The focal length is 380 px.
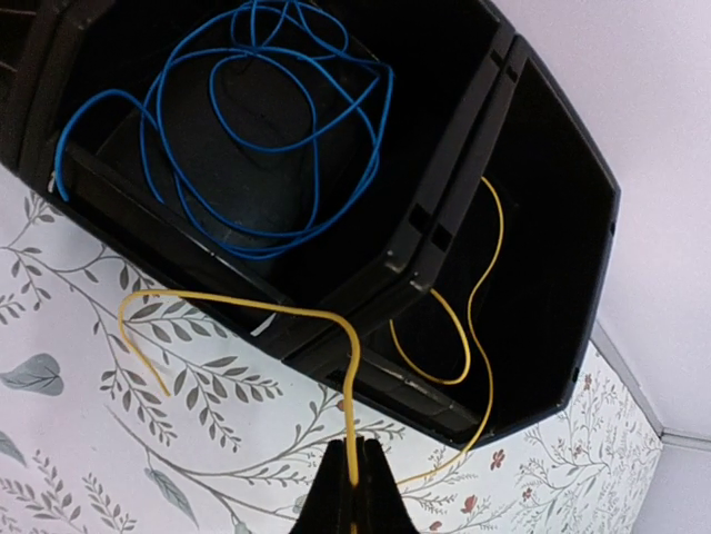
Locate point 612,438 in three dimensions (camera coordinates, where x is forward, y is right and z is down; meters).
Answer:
(0.359, 0.324, 0.220)

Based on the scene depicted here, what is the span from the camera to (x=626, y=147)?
17.6 centimetres

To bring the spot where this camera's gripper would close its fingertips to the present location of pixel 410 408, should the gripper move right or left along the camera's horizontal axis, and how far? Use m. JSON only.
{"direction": "right", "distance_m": 0.026}

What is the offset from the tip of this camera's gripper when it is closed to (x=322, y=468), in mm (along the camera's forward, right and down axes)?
(-17, -7, -5)

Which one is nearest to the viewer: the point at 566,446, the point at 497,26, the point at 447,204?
the point at 447,204

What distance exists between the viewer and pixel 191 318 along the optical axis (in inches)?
5.97

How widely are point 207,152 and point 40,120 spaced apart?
3.09 inches

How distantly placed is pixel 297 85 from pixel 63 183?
0.120 metres

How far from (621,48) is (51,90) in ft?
0.743

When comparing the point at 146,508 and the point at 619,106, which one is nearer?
the point at 146,508

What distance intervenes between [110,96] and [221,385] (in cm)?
12.6

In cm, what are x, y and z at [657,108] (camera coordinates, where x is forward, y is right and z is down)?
(14.2, 15.9, -8.0)

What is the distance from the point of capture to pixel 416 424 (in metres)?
0.168

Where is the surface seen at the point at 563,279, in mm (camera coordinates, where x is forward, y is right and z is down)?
(187, 117, 10)

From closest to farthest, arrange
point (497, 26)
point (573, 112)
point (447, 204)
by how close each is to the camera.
point (447, 204)
point (497, 26)
point (573, 112)

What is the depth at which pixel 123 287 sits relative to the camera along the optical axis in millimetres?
138

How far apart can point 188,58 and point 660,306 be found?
40.5 centimetres

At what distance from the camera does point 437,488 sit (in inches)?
8.42

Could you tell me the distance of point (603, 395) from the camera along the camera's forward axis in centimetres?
33.6

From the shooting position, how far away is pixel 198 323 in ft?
0.502

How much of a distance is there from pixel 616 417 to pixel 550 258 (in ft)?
1.060

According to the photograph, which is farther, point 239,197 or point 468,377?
point 468,377

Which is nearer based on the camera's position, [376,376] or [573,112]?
[376,376]

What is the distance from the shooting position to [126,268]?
0.139 metres

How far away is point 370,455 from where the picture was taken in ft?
0.266

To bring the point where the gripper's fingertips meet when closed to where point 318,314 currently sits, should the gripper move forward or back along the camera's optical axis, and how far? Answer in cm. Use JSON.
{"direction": "forward", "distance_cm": 2.5}

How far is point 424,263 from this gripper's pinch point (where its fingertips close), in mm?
58
